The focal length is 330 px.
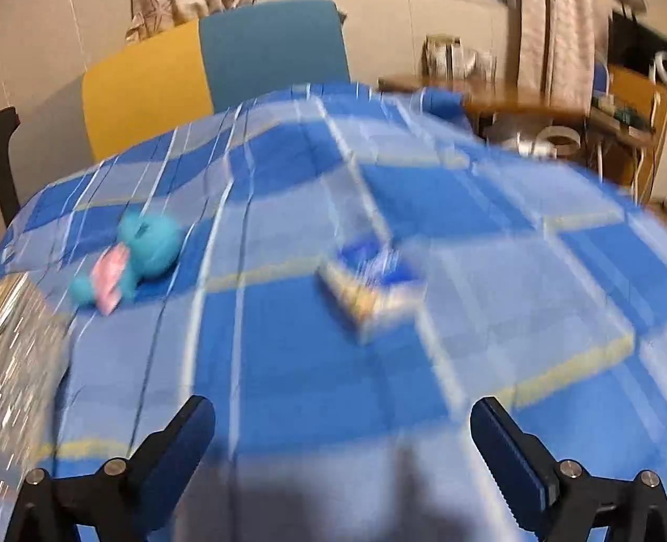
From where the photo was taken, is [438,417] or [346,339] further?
[346,339]

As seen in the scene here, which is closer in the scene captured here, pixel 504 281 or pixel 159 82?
pixel 504 281

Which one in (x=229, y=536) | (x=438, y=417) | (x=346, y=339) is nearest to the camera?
(x=229, y=536)

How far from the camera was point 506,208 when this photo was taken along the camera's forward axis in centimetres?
32.0

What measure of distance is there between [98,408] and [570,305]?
381mm

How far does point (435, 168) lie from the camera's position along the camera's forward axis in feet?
1.26

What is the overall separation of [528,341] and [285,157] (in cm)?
37.5

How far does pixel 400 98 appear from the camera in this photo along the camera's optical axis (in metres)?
0.78

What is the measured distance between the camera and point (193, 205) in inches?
17.71

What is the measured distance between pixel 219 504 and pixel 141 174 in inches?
25.28

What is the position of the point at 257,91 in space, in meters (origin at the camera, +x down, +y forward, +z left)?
(-0.484, 0.755, 0.202)

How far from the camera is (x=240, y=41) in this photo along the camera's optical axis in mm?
683

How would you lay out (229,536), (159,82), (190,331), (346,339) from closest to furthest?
(229,536) → (346,339) → (190,331) → (159,82)

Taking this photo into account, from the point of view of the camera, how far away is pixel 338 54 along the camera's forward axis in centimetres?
76.0

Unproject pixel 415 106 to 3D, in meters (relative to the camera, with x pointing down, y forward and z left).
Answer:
(-0.430, 0.745, -0.205)

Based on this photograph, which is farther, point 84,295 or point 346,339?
point 84,295

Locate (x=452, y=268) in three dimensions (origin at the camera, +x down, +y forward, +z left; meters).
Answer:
(-0.003, 0.254, -0.097)

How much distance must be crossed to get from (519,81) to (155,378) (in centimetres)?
154.4

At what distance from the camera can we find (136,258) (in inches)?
10.75

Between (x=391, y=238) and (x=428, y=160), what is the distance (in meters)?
0.17

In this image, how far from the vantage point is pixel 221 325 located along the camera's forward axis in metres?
0.24

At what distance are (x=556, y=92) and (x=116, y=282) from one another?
1545 mm

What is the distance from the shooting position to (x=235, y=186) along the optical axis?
0.44 meters
